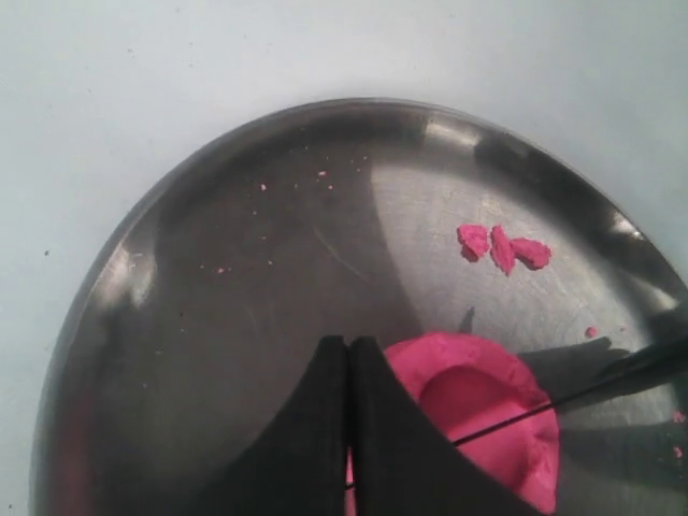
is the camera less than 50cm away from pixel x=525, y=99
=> Yes
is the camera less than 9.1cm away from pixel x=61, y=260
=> No
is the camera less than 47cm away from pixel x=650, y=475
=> Yes
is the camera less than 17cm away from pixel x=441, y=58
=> No
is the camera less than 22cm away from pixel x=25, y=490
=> Yes
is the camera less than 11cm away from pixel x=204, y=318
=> No
